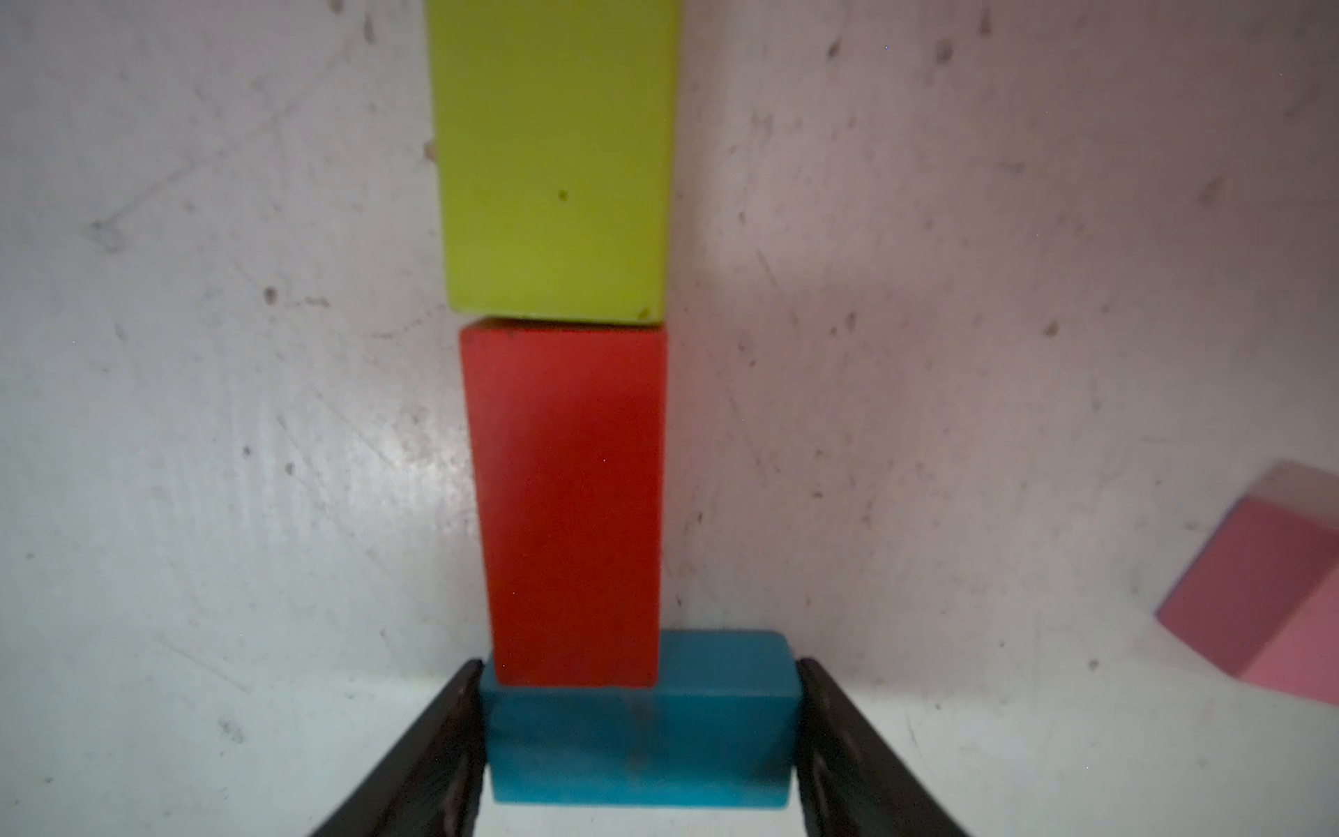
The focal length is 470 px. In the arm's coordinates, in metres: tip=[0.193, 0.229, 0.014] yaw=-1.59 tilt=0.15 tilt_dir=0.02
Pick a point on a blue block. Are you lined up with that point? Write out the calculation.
Blue block: at (637, 754)
Going straight down, the gripper lands at: (652, 685)
Offset right in the image ≈ -0.003 m
Offset up in the image ≈ -0.007 m
Image right, in the arm's axes = (cos(yaw), sin(yaw)) = (cos(-1.59), sin(-1.59)) = (-0.019, -1.000)
Image up, in the arm's axes = (-sin(yaw), cos(yaw)) = (1.000, -0.019)
Move = offset right × image right + offset up × image up = -0.003 × (-0.019, -1.000) + (-0.007) × (1.000, -0.019) = (-0.007, 0.003) m
Target = tip + move = (0.193, 0.229) + (-0.007, 0.003) = (0.186, 0.232) m
Distance to move = √((-0.007)² + 0.003²) = 0.008 m
Lined up (within 0.02 m)? 0.008 < 0.02, so yes
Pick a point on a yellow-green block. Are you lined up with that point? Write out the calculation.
Yellow-green block: at (555, 159)
Going straight down, the gripper lands at: (652, 685)
Offset right in the image ≈ -0.013 m
Offset up in the image ≈ 0.088 m
Image right, in the arm's axes = (cos(yaw), sin(yaw)) = (cos(-1.59), sin(-1.59)) = (-0.019, -1.000)
Image up, in the arm's axes = (-sin(yaw), cos(yaw)) = (1.000, -0.019)
Move = offset right × image right + offset up × image up = -0.013 × (-0.019, -1.000) + 0.088 × (1.000, -0.019) = (0.088, 0.011) m
Target = tip + move = (0.193, 0.229) + (0.088, 0.011) = (0.281, 0.240) m
Distance to move = √(0.088² + 0.011²) = 0.089 m
Lined up (within 0.02 m)? 0.089 ≥ 0.02, so no
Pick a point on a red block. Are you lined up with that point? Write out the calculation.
Red block: at (572, 499)
Going straight down, the gripper lands at: (652, 685)
Offset right in the image ≈ -0.013 m
Offset up in the image ≈ 0.042 m
Image right, in the arm's axes = (cos(yaw), sin(yaw)) = (cos(-1.59), sin(-1.59)) = (-0.019, -1.000)
Image up, in the arm's axes = (-sin(yaw), cos(yaw)) = (1.000, -0.019)
Move = offset right × image right + offset up × image up = -0.013 × (-0.019, -1.000) + 0.042 × (1.000, -0.019) = (0.042, 0.012) m
Target = tip + move = (0.193, 0.229) + (0.042, 0.012) = (0.235, 0.241) m
Distance to move = √(0.042² + 0.012²) = 0.044 m
Lined up (within 0.02 m)? 0.044 ≥ 0.02, so no
